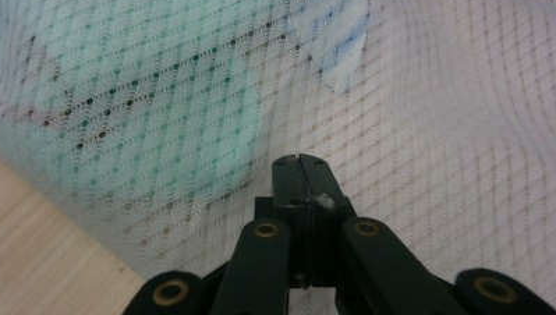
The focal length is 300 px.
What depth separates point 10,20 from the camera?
13.7 cm

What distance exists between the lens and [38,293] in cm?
12.1

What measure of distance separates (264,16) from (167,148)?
8.0cm

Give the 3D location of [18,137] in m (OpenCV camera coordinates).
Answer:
(-0.115, -0.009, 0.132)

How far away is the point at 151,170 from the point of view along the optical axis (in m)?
0.14

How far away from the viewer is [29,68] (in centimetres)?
13.4

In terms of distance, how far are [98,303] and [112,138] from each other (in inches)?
2.79

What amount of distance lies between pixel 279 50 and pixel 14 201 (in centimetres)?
13.6

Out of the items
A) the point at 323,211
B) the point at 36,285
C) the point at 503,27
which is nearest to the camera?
the point at 323,211

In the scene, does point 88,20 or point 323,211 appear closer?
point 323,211

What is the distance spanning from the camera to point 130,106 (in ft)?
0.45

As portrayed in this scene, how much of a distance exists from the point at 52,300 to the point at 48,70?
9.9 centimetres

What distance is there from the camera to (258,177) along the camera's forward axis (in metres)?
0.14

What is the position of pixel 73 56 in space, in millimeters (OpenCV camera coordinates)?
(-93, -46, 135)

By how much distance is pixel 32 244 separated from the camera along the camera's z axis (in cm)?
12.4

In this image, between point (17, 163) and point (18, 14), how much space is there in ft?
0.23

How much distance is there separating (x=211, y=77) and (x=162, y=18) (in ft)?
0.12

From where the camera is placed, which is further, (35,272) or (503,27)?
(503,27)

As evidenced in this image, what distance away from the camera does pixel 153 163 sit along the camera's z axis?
0.14 m

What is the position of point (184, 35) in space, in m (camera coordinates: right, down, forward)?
(-0.044, -0.058, 0.143)

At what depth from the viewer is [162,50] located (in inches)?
5.54

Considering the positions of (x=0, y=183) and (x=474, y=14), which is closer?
(x=0, y=183)

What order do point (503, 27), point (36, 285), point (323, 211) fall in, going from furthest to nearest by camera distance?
point (503, 27), point (36, 285), point (323, 211)
